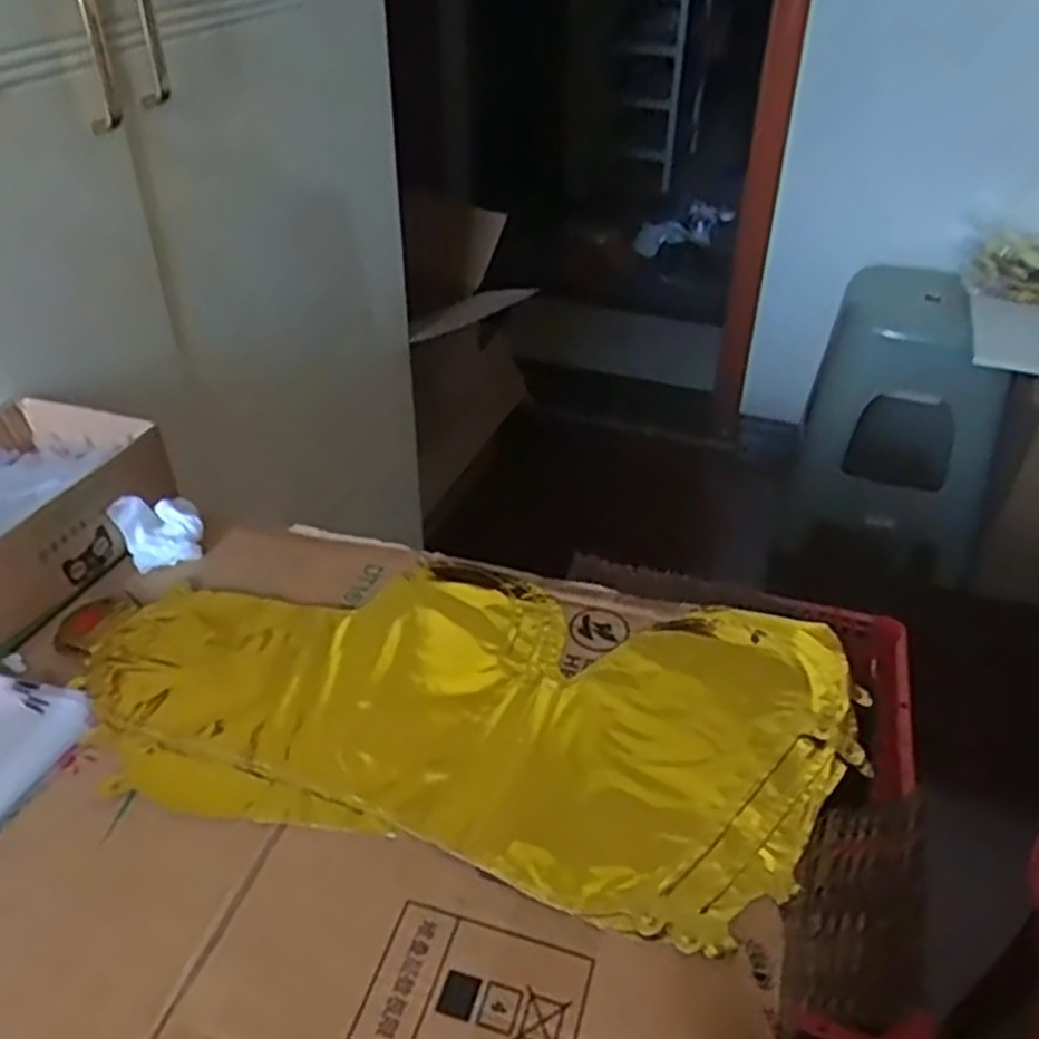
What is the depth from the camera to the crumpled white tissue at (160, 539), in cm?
60.6
